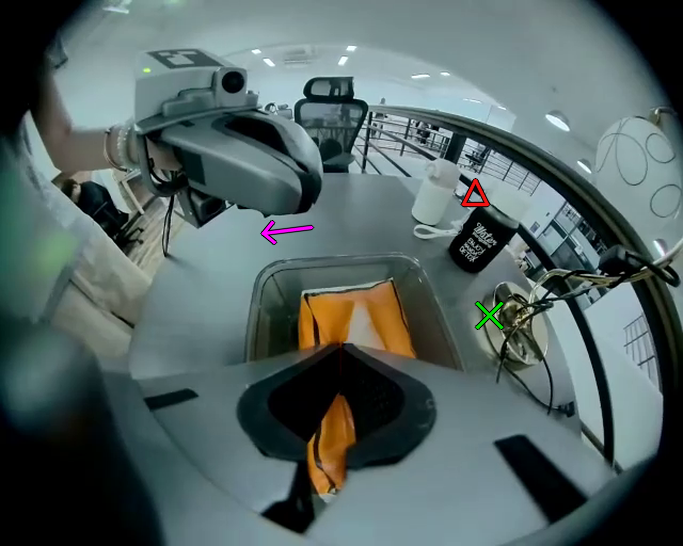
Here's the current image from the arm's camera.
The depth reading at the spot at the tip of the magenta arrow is 28.2 centimeters.
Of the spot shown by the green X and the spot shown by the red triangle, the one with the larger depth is the spot shown by the red triangle.
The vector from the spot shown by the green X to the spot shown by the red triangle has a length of 55.7 centimeters.
